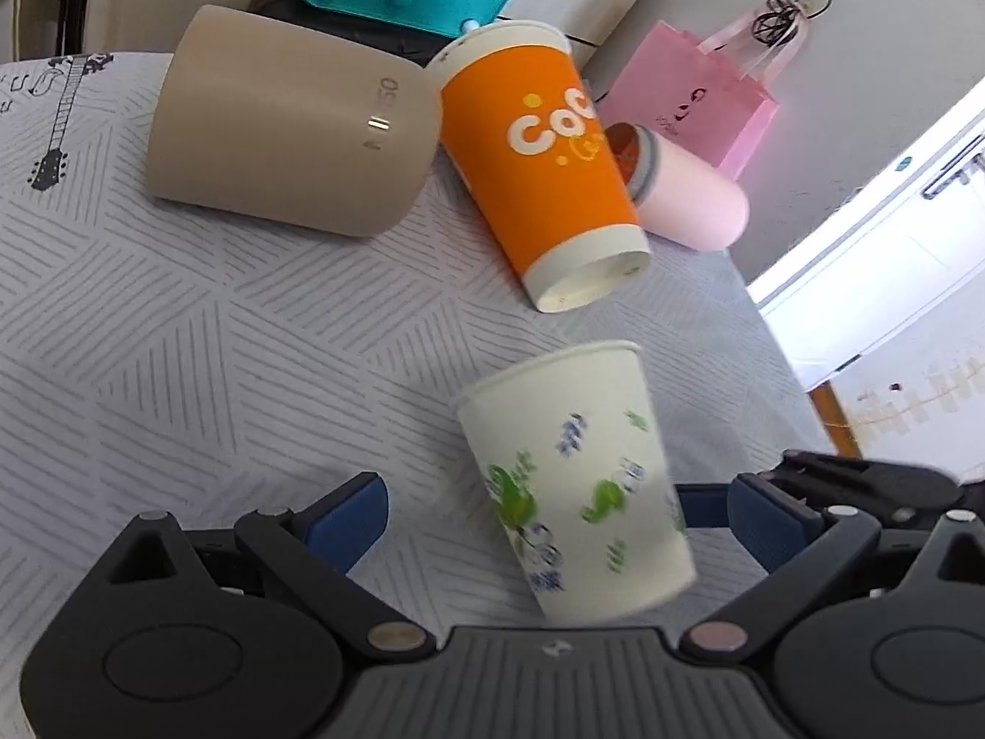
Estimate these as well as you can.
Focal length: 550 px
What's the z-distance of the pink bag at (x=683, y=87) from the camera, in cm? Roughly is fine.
91 cm from the camera.

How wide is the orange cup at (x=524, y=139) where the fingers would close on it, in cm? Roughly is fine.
That'd be about 7 cm.

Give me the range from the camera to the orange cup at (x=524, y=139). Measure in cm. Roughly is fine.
23 cm, roughly.

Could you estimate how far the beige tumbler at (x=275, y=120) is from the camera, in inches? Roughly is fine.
The beige tumbler at (x=275, y=120) sits about 6 in away.

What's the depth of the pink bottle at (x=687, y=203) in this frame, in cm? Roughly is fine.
Somewhere near 33 cm.

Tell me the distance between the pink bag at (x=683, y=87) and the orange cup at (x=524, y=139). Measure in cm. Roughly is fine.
The distance is about 82 cm.

